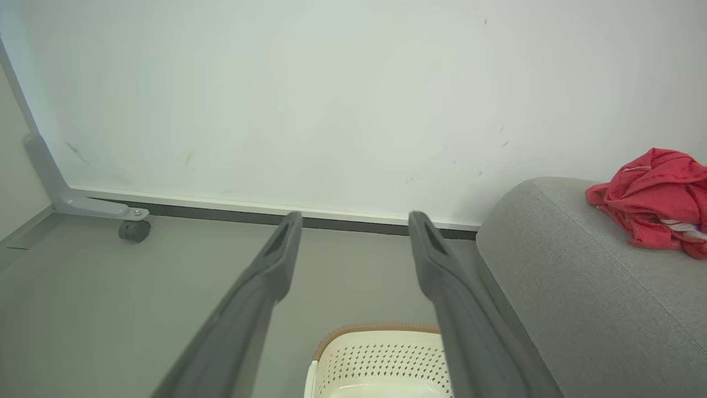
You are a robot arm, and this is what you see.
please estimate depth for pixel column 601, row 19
about 54.3 cm
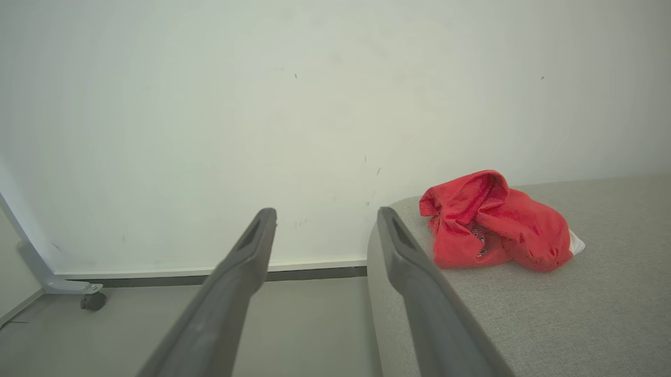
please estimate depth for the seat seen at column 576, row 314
about 23.6 cm
